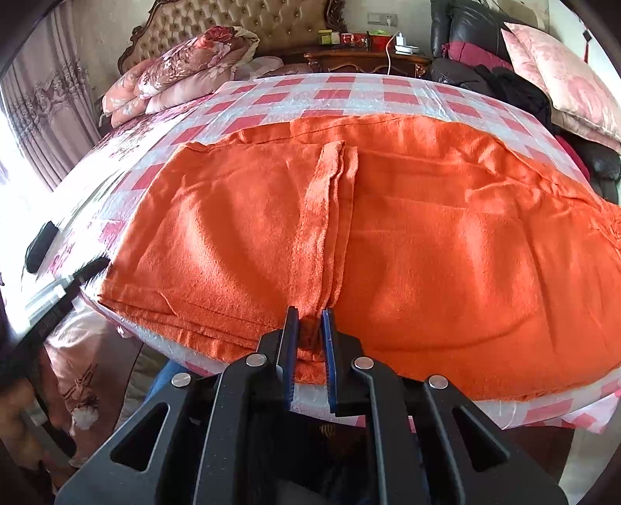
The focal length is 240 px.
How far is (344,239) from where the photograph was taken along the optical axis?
0.149 metres

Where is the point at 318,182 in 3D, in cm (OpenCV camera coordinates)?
(0.5, -5.7, 17.5)

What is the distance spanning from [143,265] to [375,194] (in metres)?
0.198

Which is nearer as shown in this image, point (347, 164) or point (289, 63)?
point (347, 164)

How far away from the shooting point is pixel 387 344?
0.116 m

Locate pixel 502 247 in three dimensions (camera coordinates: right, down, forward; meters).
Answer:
(0.130, -0.007, 0.125)

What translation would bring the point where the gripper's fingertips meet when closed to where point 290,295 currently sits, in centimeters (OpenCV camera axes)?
(-1.3, -1.5, 0.5)

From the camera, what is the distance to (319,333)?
0.389ft

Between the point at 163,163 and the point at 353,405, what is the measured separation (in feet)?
1.220

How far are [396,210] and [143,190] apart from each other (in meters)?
0.308

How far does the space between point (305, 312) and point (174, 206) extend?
164mm

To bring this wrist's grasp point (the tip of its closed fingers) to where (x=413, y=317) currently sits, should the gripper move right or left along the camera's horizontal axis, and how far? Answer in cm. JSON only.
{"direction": "right", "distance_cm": 5.5}

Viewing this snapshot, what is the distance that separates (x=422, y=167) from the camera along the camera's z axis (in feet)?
0.594

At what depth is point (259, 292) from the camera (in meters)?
0.138

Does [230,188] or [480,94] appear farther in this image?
[480,94]

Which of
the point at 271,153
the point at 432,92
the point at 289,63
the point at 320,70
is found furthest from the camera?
the point at 289,63

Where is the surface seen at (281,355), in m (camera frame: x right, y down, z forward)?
(-0.011, 0.036, 0.082)

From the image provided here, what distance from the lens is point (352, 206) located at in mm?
165

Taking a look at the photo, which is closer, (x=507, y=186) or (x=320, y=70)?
(x=507, y=186)

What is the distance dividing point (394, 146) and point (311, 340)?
0.594 ft

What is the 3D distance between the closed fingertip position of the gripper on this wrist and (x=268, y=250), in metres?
0.056

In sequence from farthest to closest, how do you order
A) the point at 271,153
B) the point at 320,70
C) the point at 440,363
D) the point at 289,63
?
the point at 289,63 → the point at 320,70 → the point at 271,153 → the point at 440,363

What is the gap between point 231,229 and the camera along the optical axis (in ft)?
0.550

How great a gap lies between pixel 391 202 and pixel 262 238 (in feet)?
0.313

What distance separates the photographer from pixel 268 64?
1035 millimetres

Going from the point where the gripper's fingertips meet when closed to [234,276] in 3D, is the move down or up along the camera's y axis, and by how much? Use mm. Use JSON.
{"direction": "up", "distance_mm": 25}

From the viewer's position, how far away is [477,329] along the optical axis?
11.0 cm
